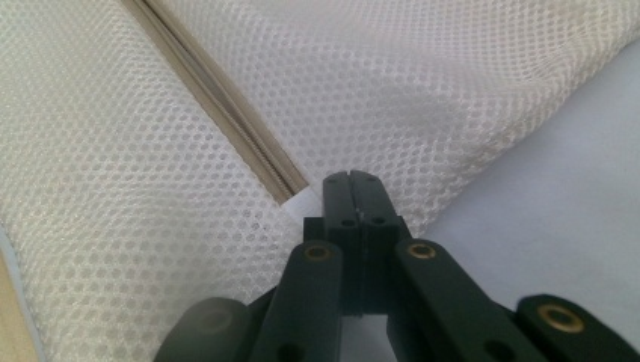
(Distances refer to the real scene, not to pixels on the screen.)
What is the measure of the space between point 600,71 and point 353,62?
110 mm

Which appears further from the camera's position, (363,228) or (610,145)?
(610,145)

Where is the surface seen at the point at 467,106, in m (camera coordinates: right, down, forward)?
(0.045, -0.023, 0.100)

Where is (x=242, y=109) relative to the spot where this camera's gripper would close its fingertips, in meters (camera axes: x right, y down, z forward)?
(-0.036, -0.031, 0.002)

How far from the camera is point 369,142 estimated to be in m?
0.102

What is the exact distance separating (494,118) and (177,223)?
0.318 feet

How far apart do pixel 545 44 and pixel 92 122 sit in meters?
0.174

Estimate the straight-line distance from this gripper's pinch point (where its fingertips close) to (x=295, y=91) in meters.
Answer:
0.041

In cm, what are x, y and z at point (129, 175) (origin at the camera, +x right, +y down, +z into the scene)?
(-5.7, -0.1, 9.8)

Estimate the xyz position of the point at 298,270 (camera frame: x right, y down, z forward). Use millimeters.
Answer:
(-4, 17, 62)

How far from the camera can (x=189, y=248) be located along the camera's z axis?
3.39 inches

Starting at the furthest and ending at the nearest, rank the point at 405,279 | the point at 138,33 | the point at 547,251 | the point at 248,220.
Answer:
the point at 138,33 → the point at 547,251 → the point at 248,220 → the point at 405,279

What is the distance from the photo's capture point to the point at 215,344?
0.164ft

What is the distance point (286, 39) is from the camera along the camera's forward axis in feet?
0.405

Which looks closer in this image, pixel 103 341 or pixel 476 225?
pixel 103 341

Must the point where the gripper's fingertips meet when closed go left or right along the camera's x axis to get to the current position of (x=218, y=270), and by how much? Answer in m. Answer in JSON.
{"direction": "left", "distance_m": 0.035}

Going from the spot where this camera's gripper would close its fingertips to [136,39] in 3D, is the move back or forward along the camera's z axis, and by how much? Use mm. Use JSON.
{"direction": "forward", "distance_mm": 25}

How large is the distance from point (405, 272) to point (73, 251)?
0.271 ft

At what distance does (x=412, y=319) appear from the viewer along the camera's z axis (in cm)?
6.2

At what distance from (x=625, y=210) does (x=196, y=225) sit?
0.146 m

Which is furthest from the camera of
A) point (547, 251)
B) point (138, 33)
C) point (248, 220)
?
point (138, 33)

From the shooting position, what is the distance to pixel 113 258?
8.3 cm

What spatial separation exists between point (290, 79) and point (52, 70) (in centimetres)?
9.6

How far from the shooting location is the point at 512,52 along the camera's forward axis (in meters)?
0.134

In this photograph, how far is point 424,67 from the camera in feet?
0.360

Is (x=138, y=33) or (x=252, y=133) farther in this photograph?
(x=138, y=33)

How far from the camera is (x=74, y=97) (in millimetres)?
116
